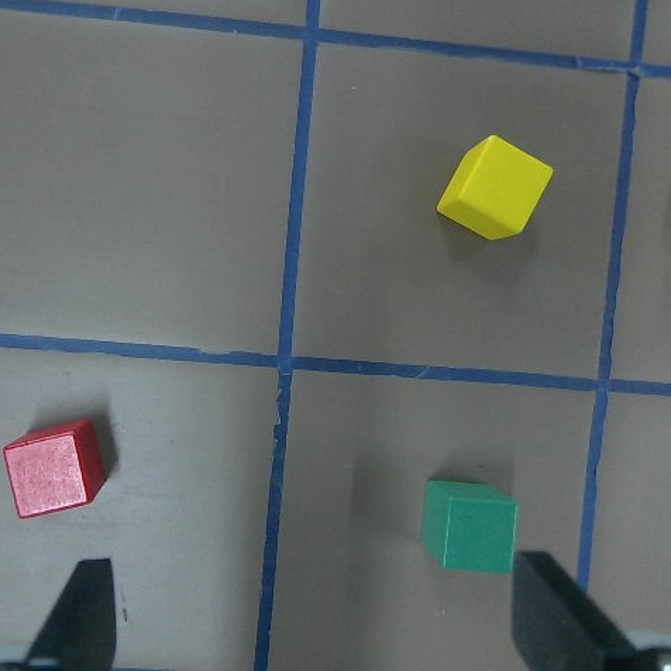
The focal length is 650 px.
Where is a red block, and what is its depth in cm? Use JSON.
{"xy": [54, 465], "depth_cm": 42.7}
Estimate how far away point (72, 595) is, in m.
0.127
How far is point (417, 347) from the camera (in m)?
0.490
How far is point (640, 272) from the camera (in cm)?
49.8
